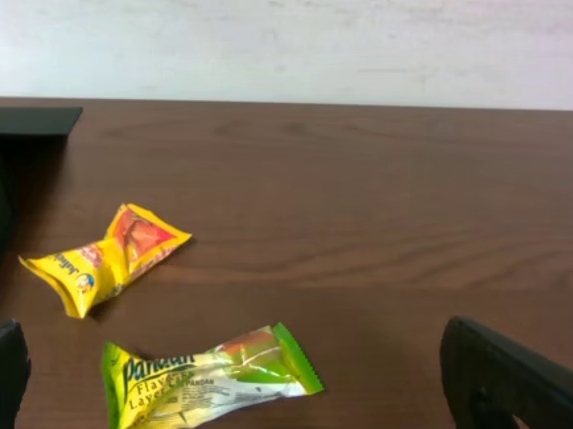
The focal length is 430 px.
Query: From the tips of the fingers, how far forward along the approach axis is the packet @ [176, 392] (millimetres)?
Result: 94 mm
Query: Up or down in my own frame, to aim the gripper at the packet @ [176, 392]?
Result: down
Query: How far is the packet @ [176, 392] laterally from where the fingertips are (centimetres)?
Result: 2.8 cm to the left
